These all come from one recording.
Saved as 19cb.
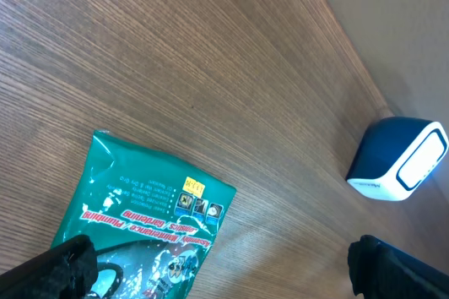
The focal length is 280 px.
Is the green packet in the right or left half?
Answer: left
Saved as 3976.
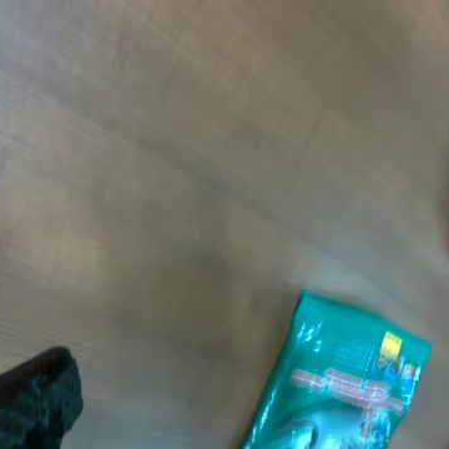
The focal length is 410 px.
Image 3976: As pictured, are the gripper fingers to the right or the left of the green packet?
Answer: left
